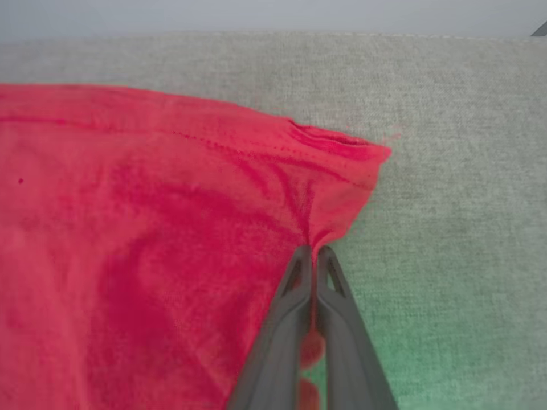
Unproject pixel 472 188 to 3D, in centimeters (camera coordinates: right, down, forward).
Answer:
(10.3, -0.8, 13.4)

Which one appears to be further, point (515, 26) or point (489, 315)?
point (515, 26)

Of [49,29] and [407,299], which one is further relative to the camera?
[49,29]

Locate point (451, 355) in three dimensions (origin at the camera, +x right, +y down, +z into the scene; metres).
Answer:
(0.080, 0.068, 0.116)

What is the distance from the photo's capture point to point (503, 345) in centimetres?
11.7

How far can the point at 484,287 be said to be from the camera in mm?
122

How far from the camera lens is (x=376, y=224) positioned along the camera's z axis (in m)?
0.134

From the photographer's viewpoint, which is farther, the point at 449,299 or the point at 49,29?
the point at 49,29

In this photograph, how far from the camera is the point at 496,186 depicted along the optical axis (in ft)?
0.439

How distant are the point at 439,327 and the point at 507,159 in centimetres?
9.6

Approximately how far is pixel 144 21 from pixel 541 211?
32.8cm

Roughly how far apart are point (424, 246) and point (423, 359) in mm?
50

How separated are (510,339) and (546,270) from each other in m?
0.040

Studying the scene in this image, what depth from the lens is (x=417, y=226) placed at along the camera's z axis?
132 millimetres

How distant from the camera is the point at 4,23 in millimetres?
256

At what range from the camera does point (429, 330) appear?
0.389 feet

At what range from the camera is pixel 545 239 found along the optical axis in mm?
126

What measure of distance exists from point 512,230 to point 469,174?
3.6 cm

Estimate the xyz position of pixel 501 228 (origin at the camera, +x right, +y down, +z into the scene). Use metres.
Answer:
(0.116, 0.012, 0.129)

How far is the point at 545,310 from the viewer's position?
11.9cm

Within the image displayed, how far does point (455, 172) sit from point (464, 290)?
59mm
